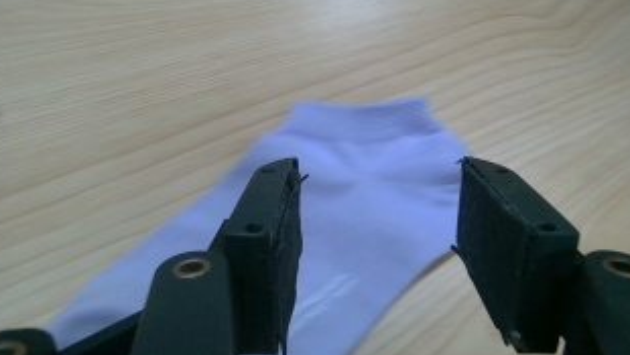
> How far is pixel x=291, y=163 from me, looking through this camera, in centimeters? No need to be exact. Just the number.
10
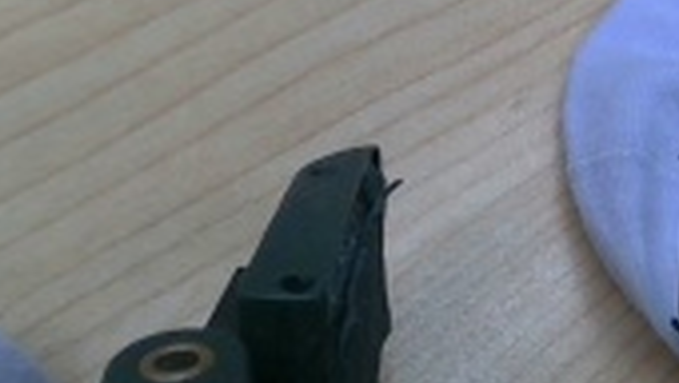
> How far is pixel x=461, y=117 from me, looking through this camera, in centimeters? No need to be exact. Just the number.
14
